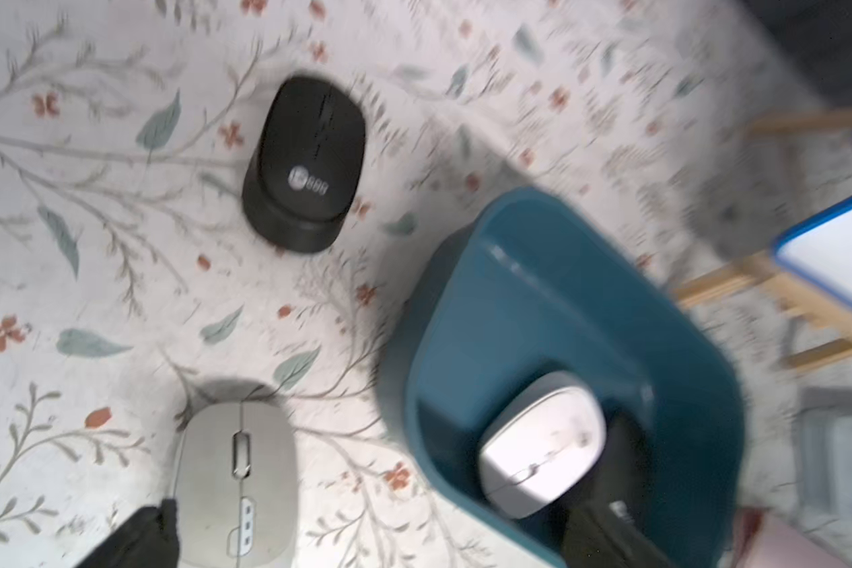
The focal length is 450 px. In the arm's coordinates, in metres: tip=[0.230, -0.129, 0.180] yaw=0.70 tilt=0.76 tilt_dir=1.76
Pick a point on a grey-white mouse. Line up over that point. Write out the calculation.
Grey-white mouse: at (238, 461)
Going straight down, the gripper lands at: (245, 430)
Error right in the image ≈ -0.004 m
Error up in the image ≈ -0.012 m
Image right, in the arm's axes = (cos(yaw), sin(yaw)) = (cos(0.70), sin(0.70)) = (0.765, 0.644)
Image up, in the arm's axes = (-sin(yaw), cos(yaw)) = (-0.644, 0.765)
Move = error right * image right + error up * image up = -0.004 * (0.765, 0.644) + (-0.012) * (-0.644, 0.765) = (0.005, -0.012) m
Goal = tip + move = (0.230, -0.129) + (0.005, -0.012) = (0.235, -0.141) m
Distance to move = sqrt(0.005^2 + (-0.012)^2) = 0.013 m
Lined up before the move (within 0.02 m)? 0.013 < 0.02, so yes
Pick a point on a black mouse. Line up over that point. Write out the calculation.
Black mouse: at (305, 166)
Going straight down, the gripper lands at: (245, 430)
Error right in the image ≈ 0.023 m
Error up in the image ≈ 0.123 m
Image right, in the arm's axes = (cos(yaw), sin(yaw)) = (cos(0.70), sin(0.70)) = (0.765, 0.644)
Image up, in the arm's axes = (-sin(yaw), cos(yaw)) = (-0.644, 0.765)
Move = error right * image right + error up * image up = 0.023 * (0.765, 0.644) + 0.123 * (-0.644, 0.765) = (-0.062, 0.109) m
Goal = tip + move = (0.230, -0.129) + (-0.062, 0.109) = (0.168, -0.020) m
Distance to move = sqrt((-0.062)^2 + 0.109^2) = 0.125 m
Lined up before the move (within 0.02 m)? 0.125 >= 0.02, so no
